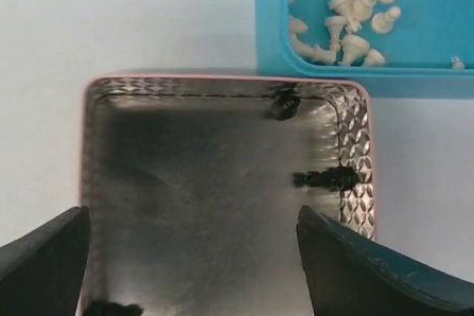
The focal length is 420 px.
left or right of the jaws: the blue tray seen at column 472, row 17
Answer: Easy: right.
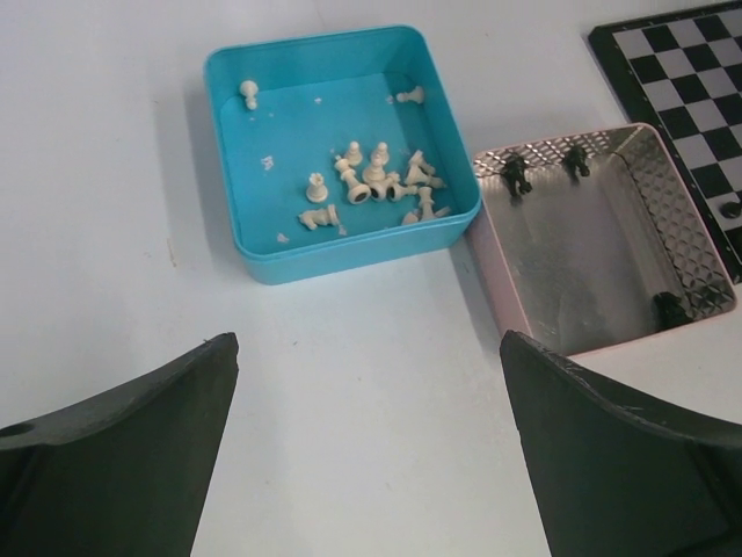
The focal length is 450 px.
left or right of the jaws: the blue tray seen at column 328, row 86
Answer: Easy: left.
